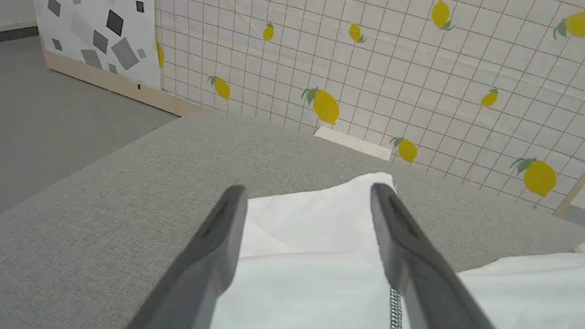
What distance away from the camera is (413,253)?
92 mm

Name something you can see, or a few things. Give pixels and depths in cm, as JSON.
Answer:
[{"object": "lemon-print gridded wall", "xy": [403, 44], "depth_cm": 79.9}]

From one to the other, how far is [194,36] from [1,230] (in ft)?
2.858

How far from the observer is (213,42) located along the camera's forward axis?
3.205ft

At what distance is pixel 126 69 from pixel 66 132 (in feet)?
0.978

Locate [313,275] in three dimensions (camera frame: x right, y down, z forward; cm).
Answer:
(1.5, 8.1, 23.5)

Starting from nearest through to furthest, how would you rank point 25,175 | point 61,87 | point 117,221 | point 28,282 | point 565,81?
point 28,282 < point 117,221 < point 565,81 < point 25,175 < point 61,87

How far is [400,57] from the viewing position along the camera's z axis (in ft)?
2.675

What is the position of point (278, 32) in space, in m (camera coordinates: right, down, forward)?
(-0.038, -0.359, 0.894)

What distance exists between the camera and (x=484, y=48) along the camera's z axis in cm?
74.3

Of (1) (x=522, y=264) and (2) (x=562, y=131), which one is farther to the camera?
(2) (x=562, y=131)

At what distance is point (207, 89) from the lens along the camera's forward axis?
1064 mm

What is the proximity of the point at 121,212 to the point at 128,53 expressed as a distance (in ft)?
3.332

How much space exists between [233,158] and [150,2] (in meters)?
0.857

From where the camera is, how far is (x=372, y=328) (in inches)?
8.42

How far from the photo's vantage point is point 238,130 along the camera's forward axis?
438mm

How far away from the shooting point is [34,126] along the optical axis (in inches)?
39.40
